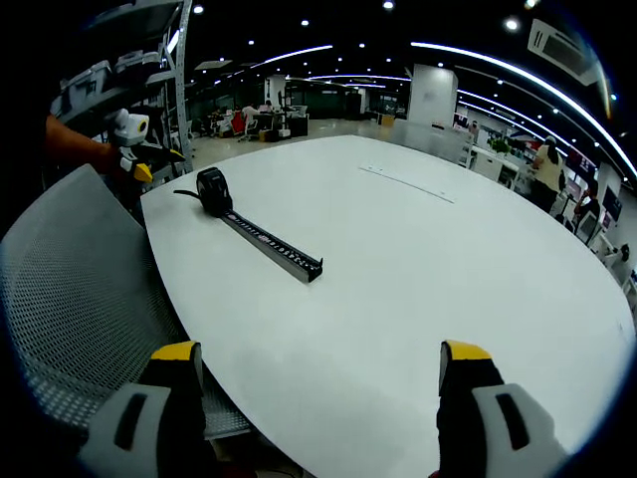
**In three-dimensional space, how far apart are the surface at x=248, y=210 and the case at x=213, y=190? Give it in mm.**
79mm

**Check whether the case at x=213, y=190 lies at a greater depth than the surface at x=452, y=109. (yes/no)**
No

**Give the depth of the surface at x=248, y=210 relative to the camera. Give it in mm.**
384mm

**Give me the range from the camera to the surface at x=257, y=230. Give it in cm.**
31.7cm

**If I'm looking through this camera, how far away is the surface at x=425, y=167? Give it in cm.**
70.9cm

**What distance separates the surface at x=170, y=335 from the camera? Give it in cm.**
17.8cm

